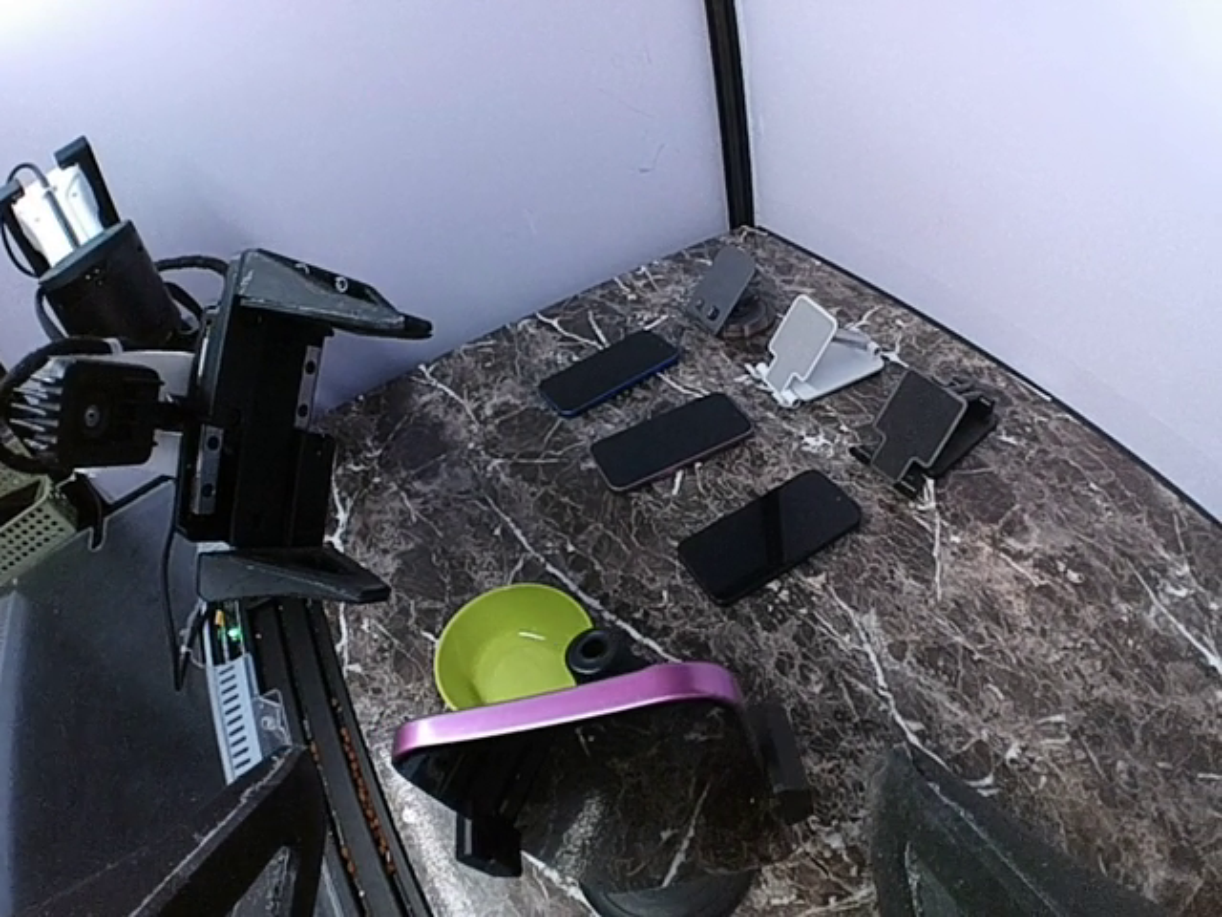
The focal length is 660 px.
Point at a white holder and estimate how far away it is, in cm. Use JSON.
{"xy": [821, 358], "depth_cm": 63.9}
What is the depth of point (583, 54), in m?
0.70
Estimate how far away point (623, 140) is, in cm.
80.1
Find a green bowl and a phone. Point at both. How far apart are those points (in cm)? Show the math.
Green bowl: at (503, 648), depth ≈ 46.8 cm
Phone: at (757, 543), depth ≈ 50.7 cm
Difference in the image plane ≈ 21.0 cm
Depth difference = 50.7 - 46.8 = 3.9 cm
Total distance = √(difference in the image plane² + depth difference²) = √(21.0² + 3.9²) = 21.4 cm
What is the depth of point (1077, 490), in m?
0.48
